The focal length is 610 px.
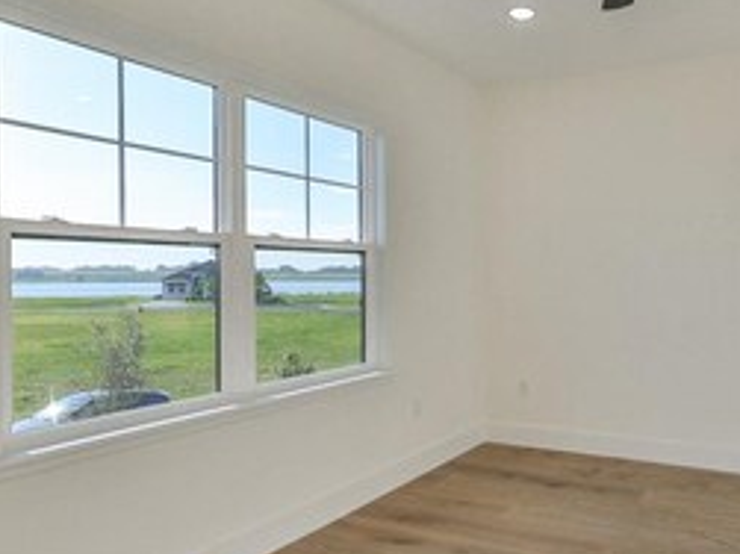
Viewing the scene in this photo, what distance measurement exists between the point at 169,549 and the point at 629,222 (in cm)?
305

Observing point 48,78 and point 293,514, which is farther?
point 293,514

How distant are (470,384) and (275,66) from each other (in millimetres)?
2463

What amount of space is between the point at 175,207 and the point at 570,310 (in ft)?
8.31

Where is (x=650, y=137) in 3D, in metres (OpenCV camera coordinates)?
(1.89, -0.94, 3.69)

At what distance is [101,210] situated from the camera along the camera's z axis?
262 cm

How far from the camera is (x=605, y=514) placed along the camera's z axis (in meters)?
2.97

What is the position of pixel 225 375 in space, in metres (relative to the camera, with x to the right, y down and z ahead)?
(-0.53, 0.43, 2.97)

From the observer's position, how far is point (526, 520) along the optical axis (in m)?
3.03

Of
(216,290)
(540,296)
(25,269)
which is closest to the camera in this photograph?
(25,269)

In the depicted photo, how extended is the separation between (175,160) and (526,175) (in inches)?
94.0

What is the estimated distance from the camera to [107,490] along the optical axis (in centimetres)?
256

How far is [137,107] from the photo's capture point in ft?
8.98

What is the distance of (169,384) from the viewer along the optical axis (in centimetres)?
283

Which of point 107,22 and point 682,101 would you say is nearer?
point 107,22

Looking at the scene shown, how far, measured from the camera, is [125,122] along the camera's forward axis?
2710mm

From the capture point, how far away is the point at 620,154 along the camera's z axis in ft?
12.6

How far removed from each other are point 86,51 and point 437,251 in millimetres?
2168

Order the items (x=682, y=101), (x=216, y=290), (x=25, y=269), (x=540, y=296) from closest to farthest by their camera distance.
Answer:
(x=25, y=269) → (x=216, y=290) → (x=682, y=101) → (x=540, y=296)

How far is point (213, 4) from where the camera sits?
288cm

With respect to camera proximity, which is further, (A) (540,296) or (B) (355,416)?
(A) (540,296)

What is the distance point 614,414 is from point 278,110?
2.77 meters

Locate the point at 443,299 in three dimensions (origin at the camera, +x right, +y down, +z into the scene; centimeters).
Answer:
(58, 15, 416)
